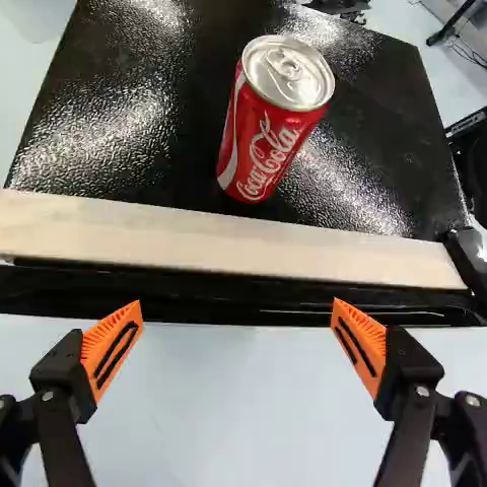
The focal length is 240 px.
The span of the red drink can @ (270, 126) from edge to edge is 5.3cm.
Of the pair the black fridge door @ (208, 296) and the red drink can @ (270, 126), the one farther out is the black fridge door.
